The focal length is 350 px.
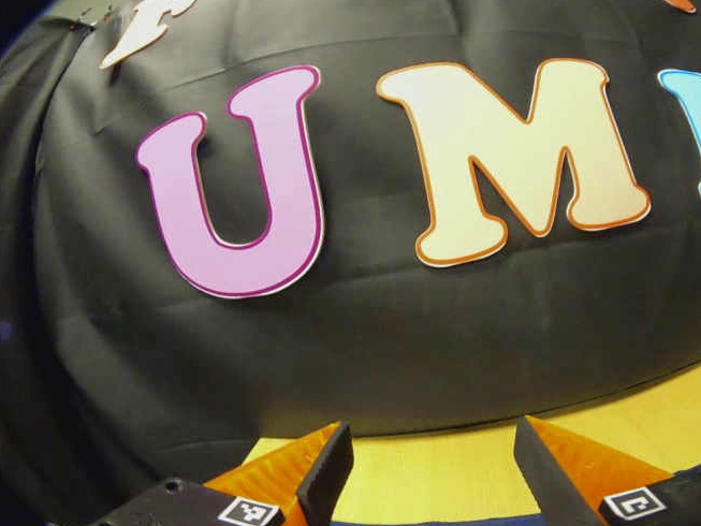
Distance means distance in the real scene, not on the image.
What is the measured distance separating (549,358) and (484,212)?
25.7 cm

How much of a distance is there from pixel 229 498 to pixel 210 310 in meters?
0.433

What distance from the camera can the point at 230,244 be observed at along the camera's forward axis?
16.84 inches

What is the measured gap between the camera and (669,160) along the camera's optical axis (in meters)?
0.322

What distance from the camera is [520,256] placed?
15.16 inches

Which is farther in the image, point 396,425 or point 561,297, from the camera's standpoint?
point 396,425

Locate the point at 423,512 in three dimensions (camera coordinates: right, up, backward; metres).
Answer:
(0.074, -0.381, -0.341)

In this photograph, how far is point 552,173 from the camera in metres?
0.359

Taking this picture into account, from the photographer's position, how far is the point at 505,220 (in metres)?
0.379

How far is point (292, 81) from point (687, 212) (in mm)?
611

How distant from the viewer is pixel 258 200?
0.414 meters

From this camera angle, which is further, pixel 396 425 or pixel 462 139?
pixel 396 425

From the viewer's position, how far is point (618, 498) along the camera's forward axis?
4.4 centimetres

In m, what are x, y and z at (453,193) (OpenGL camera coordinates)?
(0.117, 0.094, -0.381)

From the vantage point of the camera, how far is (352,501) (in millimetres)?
399

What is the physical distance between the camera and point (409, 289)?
1.347 feet

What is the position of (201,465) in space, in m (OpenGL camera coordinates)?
(-0.373, -0.496, -0.600)

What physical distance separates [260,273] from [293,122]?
0.214 meters

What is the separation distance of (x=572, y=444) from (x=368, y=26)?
543 mm

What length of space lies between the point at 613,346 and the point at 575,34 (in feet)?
1.824
